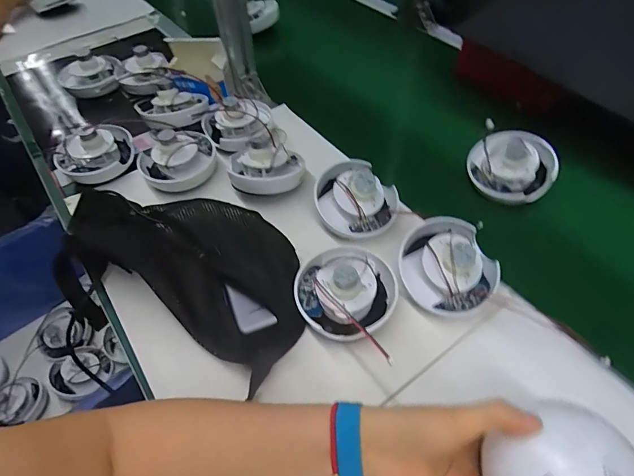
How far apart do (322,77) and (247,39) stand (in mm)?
293

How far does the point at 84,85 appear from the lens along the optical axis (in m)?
0.67

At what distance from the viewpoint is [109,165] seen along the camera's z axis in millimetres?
546

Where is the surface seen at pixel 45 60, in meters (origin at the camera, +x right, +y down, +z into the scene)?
(-0.529, -0.345, 0.785)

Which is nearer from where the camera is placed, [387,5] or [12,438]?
[12,438]

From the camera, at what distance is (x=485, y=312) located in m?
0.42

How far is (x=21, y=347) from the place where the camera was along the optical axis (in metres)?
0.83

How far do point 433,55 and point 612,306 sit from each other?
0.64 m

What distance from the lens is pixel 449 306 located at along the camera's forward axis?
42.9cm

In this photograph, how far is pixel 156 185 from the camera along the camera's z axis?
0.53 metres

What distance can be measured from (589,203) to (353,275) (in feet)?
1.14

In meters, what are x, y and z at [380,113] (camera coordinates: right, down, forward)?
(0.148, -0.293, 0.948)

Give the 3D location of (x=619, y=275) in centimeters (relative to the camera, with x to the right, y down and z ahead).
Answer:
(38.4, 4.7, 51.2)

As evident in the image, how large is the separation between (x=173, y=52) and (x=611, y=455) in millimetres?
677

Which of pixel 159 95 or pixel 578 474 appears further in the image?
pixel 159 95

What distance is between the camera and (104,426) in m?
0.31

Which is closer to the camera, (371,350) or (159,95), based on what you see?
(371,350)

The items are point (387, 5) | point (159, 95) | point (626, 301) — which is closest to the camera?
point (626, 301)

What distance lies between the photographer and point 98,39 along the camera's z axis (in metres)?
0.80

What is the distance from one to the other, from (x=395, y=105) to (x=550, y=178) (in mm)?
504

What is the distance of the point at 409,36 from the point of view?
89.5 centimetres

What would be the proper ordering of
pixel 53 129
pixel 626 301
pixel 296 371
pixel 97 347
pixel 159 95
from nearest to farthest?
pixel 296 371 → pixel 626 301 → pixel 159 95 → pixel 53 129 → pixel 97 347

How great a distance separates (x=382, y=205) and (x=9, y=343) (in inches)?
32.63
